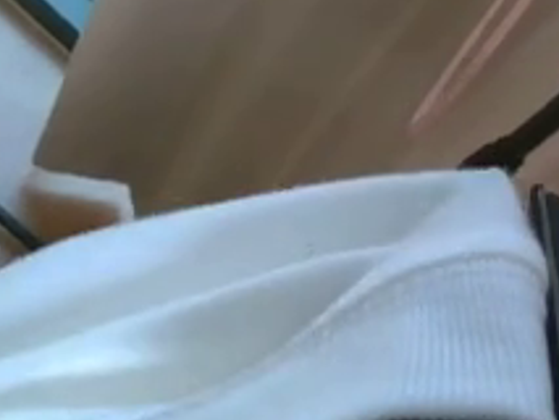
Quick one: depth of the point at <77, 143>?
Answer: Roughly 145.1 cm from the viewpoint.
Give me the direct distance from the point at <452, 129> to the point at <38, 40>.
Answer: I'd say 76.6 cm.
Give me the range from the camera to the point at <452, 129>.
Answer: That's 103.0 cm.
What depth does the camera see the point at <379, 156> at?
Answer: I'd estimate 116.1 cm.
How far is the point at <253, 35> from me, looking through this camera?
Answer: Its depth is about 110.2 cm.
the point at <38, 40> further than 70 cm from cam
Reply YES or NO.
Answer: YES
